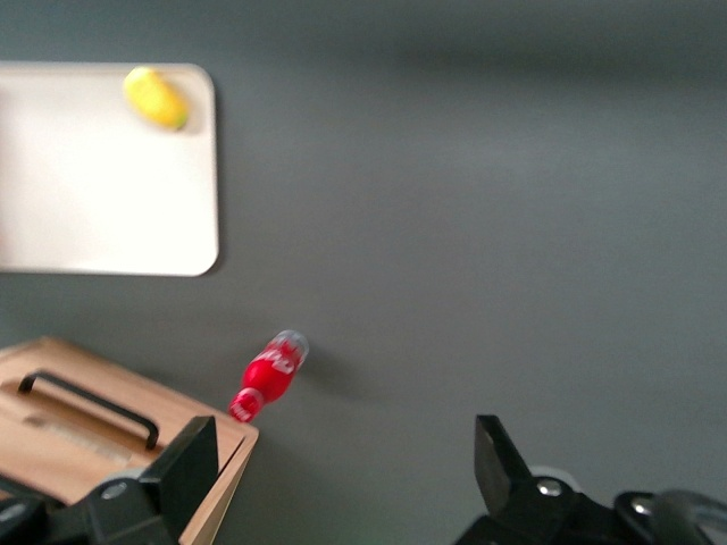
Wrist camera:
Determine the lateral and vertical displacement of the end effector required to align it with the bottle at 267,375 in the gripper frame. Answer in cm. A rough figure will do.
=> Left 11 cm / down 10 cm
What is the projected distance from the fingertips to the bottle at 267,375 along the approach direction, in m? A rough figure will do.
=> Approximately 0.32 m
